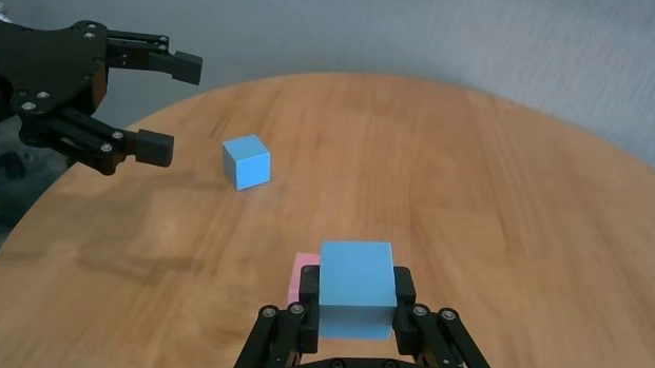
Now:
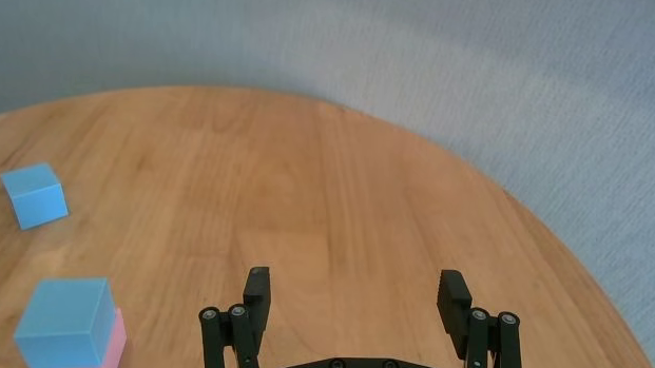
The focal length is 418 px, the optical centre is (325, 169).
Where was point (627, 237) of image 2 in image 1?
out of view
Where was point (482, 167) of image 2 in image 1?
[648, 161]
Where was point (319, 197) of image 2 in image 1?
[484, 180]
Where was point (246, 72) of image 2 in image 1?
[392, 60]
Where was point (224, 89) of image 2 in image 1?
[376, 76]
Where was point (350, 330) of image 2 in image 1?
[537, 305]
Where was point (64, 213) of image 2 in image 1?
[267, 179]
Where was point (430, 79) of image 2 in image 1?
[596, 68]
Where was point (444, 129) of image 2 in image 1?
[606, 120]
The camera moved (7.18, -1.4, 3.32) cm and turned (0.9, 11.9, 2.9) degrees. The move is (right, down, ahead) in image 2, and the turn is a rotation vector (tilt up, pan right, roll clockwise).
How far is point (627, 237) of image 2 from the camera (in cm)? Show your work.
Match in image 1: out of view, so can't triangulate
Depth by eye ≈ 46.0 cm
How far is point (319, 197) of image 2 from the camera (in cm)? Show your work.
Match in image 1: (484, 180)
Lens distortion: small
Without the rotation = (484, 180) rotated by (-0.9, -11.9, -2.9) degrees = (391, 180)
Disparity in x = 391 − 319 = 72 px
Pixels from centre = 391 − 325 = 66 px
Depth = (focal length × move right − pixels from centre × move ahead) ÷ disparity = (418 × 7.18 − 66 × 3.32) ÷ 72 = (3001.24 − 219.12) ÷ 72 = 2782.12 ÷ 72 = 38.6 cm
